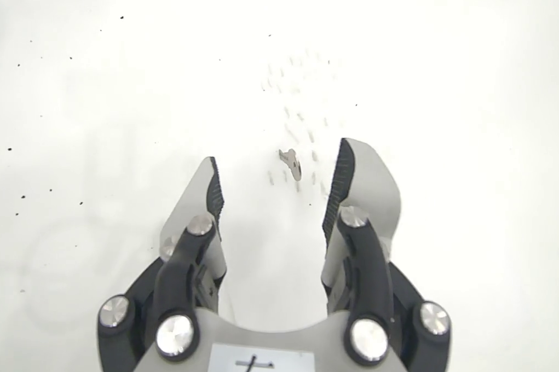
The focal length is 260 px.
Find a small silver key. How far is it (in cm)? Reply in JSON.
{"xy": [289, 157], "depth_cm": 17.2}
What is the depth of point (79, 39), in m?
0.183
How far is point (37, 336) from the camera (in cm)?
13.9
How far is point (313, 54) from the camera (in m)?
0.192
